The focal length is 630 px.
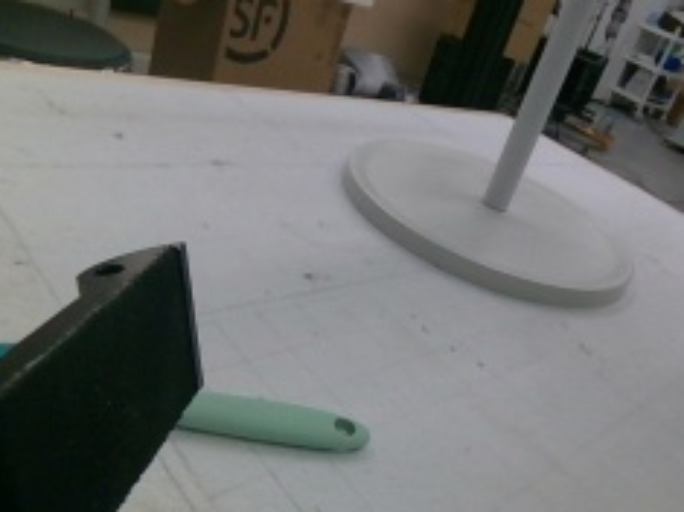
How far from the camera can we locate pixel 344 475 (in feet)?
0.67

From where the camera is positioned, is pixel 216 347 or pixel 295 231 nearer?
pixel 216 347

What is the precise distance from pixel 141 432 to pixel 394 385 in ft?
0.58

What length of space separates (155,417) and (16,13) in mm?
1348

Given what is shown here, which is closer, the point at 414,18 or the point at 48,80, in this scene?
the point at 48,80

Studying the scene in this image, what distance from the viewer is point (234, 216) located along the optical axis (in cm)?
33.4

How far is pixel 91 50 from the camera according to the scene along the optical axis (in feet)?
3.82

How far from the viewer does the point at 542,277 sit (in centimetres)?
34.8

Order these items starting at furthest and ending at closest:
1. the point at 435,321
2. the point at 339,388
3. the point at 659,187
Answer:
the point at 659,187 > the point at 435,321 > the point at 339,388

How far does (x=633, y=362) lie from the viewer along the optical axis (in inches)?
12.58

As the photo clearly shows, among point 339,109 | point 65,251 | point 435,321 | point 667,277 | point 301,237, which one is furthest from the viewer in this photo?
point 339,109

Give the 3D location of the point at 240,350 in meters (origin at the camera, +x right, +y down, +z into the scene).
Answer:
(-0.037, 0.035, 0.244)

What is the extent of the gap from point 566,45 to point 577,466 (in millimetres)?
256

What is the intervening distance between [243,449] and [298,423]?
18 mm

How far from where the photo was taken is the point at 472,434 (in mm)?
237

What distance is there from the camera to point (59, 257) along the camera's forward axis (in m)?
0.26

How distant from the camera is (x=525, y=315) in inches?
12.99

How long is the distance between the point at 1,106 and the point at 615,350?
1.167 feet

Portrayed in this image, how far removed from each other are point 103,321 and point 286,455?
0.478 ft

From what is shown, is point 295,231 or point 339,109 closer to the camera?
point 295,231

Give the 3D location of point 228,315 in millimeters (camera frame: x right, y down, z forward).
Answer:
(-44, 23, 260)

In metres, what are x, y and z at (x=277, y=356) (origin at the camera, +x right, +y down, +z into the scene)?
(-0.023, 0.038, 0.248)

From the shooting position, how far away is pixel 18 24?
1.16 metres
